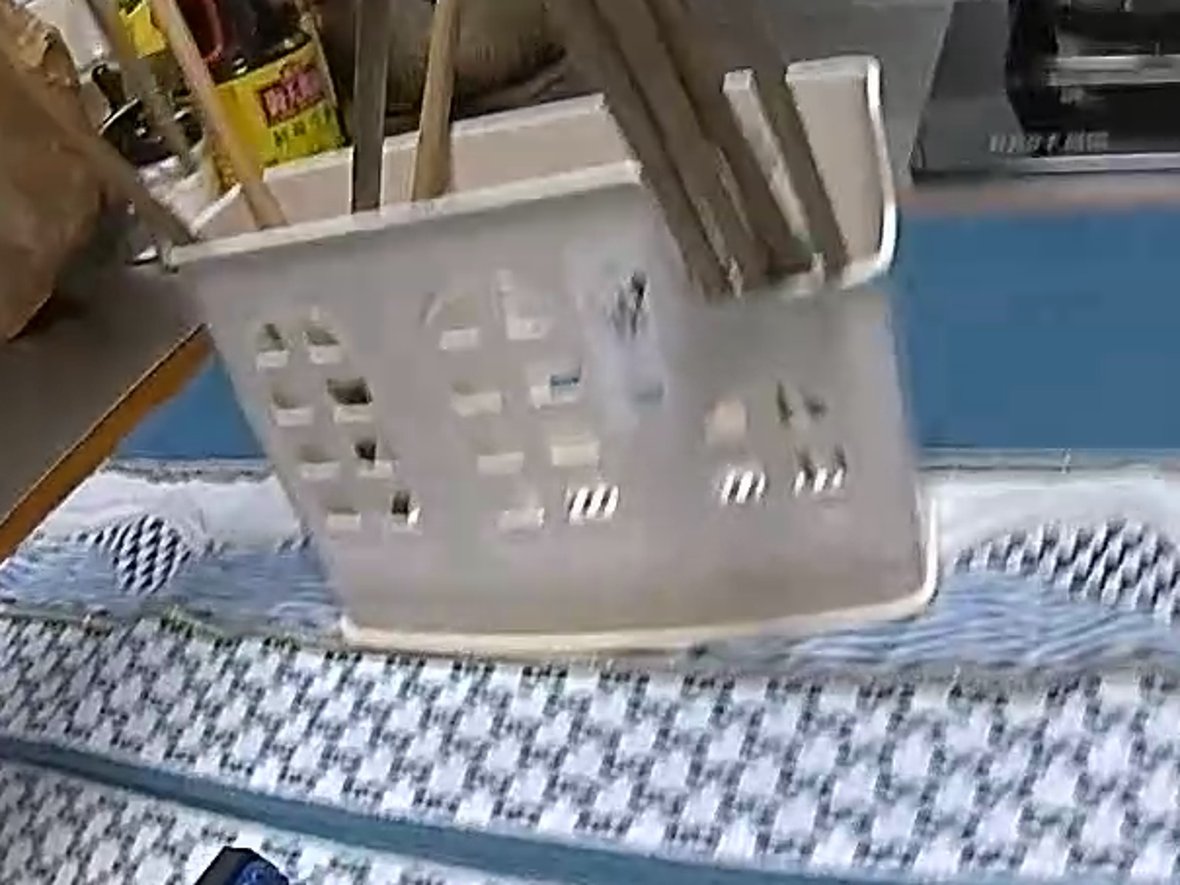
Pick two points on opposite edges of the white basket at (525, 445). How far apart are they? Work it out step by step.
Real span ≈ 15.7 cm
Edge pixels: (513, 114), (597, 646)
Span in the image = √((597 - 513)² + (646 - 114)²) = 539 px
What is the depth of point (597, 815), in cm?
30.4
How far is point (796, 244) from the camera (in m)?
0.273
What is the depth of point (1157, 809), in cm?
26.9
